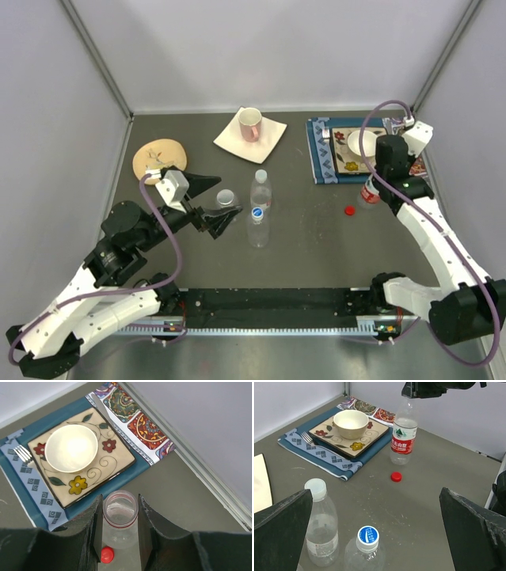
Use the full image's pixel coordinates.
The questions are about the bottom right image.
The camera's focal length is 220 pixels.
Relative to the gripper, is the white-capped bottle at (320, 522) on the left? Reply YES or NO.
YES
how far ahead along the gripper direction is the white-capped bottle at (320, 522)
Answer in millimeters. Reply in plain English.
The approach depth from the fingertips to the white-capped bottle at (320, 522) is about 81 millimeters.
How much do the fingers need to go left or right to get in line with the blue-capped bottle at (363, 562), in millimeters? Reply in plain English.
Measured left/right from the fingertips, the blue-capped bottle at (363, 562) sits 16 millimeters to the left.
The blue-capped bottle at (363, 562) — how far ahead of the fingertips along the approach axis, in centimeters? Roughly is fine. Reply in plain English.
Only counting the approach direction, the blue-capped bottle at (363, 562) is forward of the fingertip plane by 2 centimeters.
